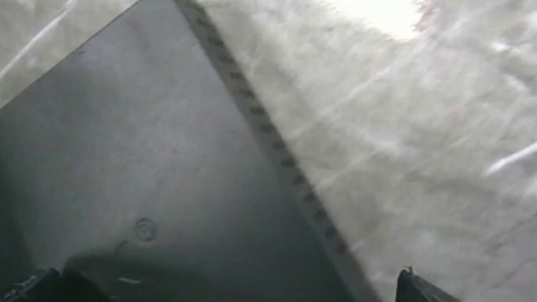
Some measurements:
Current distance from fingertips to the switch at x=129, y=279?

Measured at the fingertips, my distance to the switch at x=129, y=279 is 2.3 cm.

